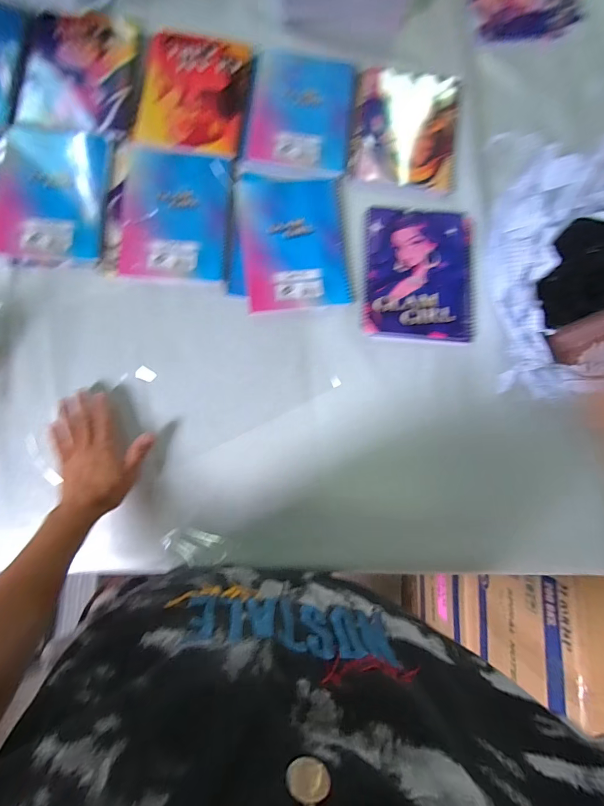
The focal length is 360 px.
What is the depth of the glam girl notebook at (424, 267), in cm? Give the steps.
Edge pixels: (415, 210), (415, 339)
Physical span ≈ 18.9 cm
Apparent span = 339 - 210 = 129 px
Depth = focal length × physical span / apparent span = 360 × 18.9 / 129 = 52.7 cm
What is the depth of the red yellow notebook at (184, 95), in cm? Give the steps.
Edge pixels: (205, 36), (184, 150)
Physical span ≈ 17.4 cm
Apparent span = √((205 - 184)² + (150 - 36)²) = 116 px
Depth = focal length × physical span / apparent span = 360 × 17.4 / 116 = 54.0 cm
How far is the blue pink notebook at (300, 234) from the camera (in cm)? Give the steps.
Edge pixels: (289, 178), (289, 310)
Physical span ≈ 19.0 cm
Apparent span = 310 - 178 = 132 px
Depth = focal length × physical span / apparent span = 360 × 19.0 / 132 = 51.8 cm
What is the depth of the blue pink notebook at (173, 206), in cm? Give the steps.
Edge pixels: (173, 152), (173, 279)
Physical span ≈ 18.3 cm
Apparent span = 279 - 152 = 127 px
Depth = focal length × physical span / apparent span = 360 × 18.3 / 127 = 51.9 cm
